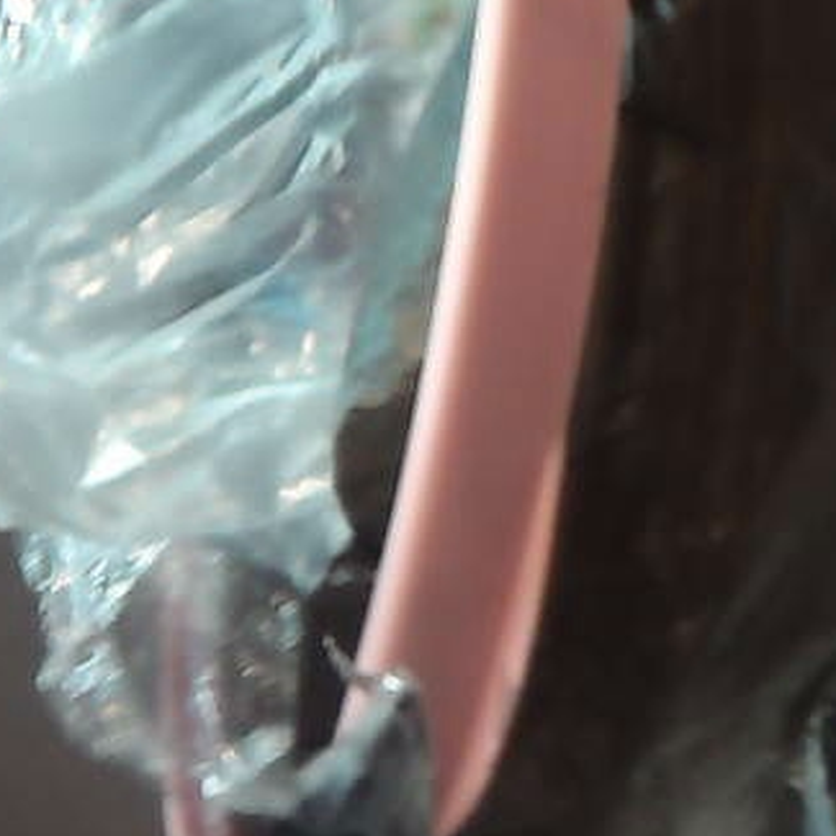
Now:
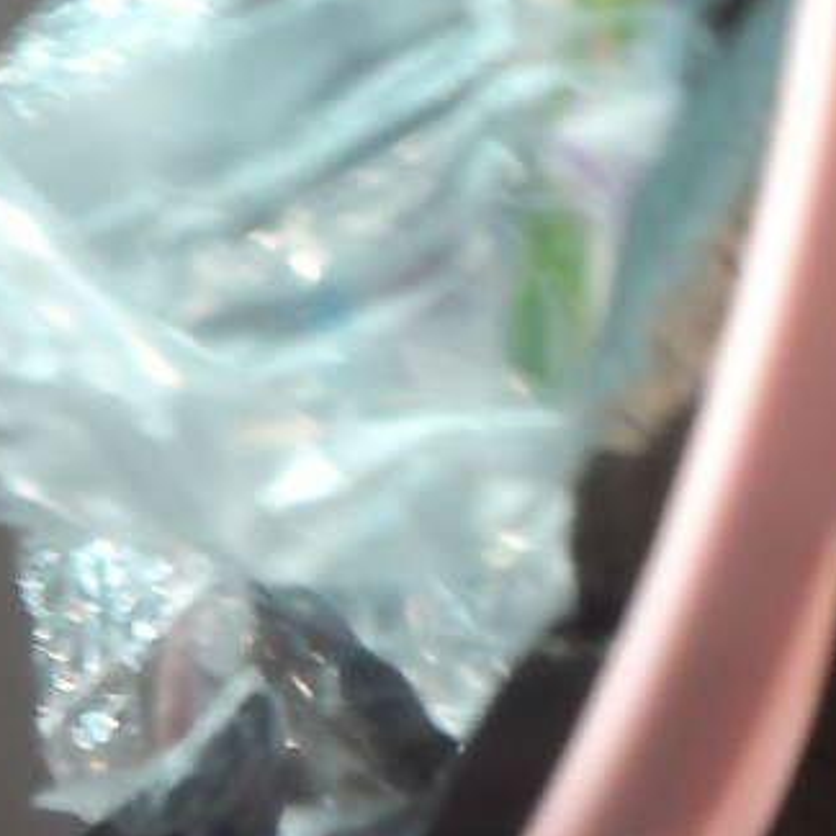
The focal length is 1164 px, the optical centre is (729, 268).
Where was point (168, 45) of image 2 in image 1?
[50, 73]
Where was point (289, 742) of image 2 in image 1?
[250, 681]
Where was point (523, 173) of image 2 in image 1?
[345, 158]
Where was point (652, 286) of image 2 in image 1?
[403, 259]
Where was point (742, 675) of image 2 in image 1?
[477, 581]
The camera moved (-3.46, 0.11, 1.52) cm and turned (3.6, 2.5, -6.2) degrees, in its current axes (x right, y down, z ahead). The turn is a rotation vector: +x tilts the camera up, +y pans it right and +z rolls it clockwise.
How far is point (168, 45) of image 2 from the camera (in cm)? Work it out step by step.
In image 1: (50, 73)
Lens distortion: small
Corrected for the turn = (50, 73) rotated by (-3.6, -2.5, 6.2) degrees = (10, 67)
Parallax in x = 10 - 168 = -158 px
Pixels from centre = 10 - 729 = -719 px
Depth = (focal length * move right - pixels from centre * move ahead) / parallax = (1164 * (-3.46) - (-719) * 1.52) / (-158) = (-4027.44 - (-1092.88)) / (-158) = -2934.56 / (-158) = 18.6 cm
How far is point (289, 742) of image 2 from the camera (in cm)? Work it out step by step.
In image 1: (250, 681)
Lens distortion: small
Corrected for the turn = (250, 681) rotated by (-3.6, -2.5, 6.2) degrees = (129, 715)
Parallax in x = 129 - 289 = -160 px
Pixels from centre = 129 - 729 = -600 px
Depth = (focal length * move right - pixels from centre * move ahead) / parallax = (1164 * (-3.46) - (-600) * 1.52) / (-160) = (-4027.44 - (-912)) / (-160) = -3115.44 / (-160) = 19.5 cm
